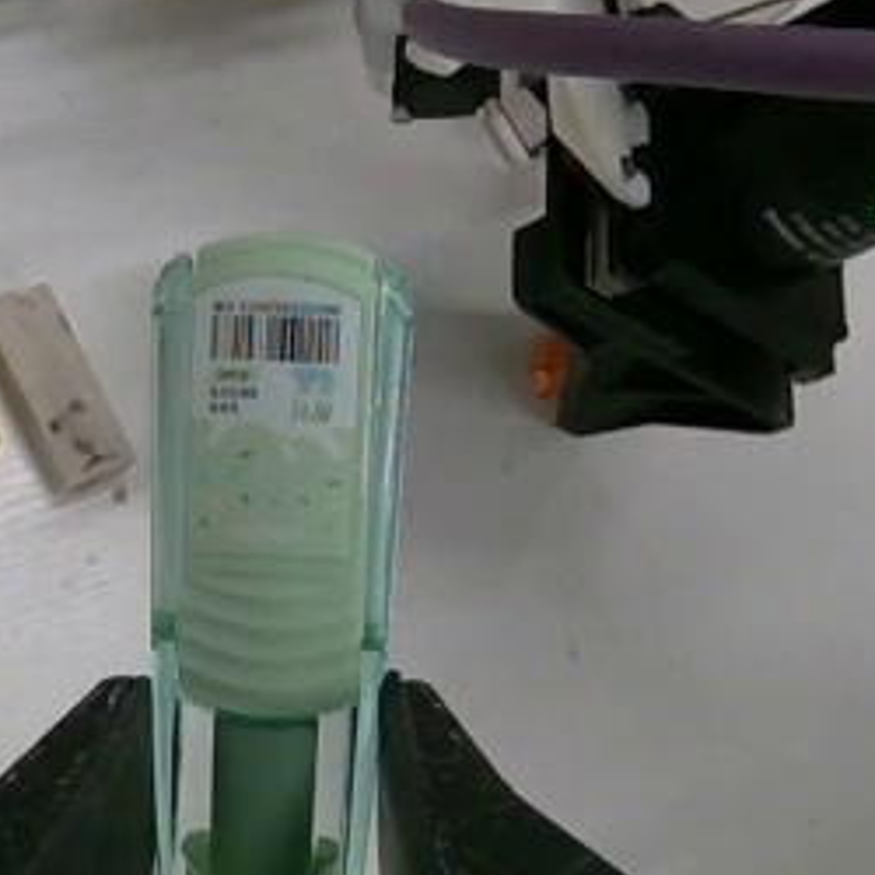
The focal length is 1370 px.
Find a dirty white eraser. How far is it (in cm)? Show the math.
Location: (29, 344)
Edge pixels: (3, 294), (99, 485)
Span in pixels = √((99 - 3)² + (485 - 294)²) = 214 px
Physical span ≈ 5.7 cm
Distance from the camera = focal length × physical span / span in pixels = 1370 × 5.7 / 214 = 36.5 cm
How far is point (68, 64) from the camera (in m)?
0.40
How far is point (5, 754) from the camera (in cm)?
33.6
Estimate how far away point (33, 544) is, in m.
0.35
